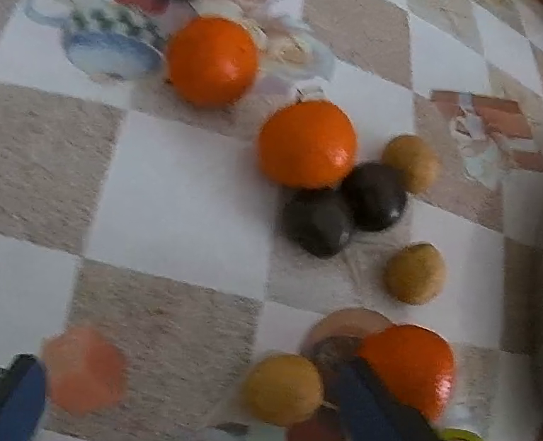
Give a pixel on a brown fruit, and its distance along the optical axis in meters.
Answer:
(282, 388), 0.133 meters

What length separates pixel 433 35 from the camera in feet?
0.793

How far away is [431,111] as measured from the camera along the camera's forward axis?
0.723 feet

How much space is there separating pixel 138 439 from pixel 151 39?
16.2 cm

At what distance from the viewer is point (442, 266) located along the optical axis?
17.0 cm

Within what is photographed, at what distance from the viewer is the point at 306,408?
134 millimetres

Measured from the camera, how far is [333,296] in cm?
17.0

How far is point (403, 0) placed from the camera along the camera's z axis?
9.50 inches

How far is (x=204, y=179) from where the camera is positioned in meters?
0.165

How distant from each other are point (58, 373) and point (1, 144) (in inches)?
3.48

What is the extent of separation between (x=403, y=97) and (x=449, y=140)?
0.034 m

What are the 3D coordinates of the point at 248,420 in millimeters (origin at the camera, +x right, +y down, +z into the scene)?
(-6, 71, 144)

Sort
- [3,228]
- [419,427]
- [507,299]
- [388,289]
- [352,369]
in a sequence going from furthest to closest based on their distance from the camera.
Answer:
[507,299]
[388,289]
[3,228]
[352,369]
[419,427]

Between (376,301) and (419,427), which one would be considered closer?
(419,427)

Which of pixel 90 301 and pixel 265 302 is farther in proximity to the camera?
pixel 265 302

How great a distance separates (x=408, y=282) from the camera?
166mm

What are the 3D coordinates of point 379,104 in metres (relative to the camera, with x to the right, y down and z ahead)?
(0.055, -0.057, 0.208)

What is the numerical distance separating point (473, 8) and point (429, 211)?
0.188 metres
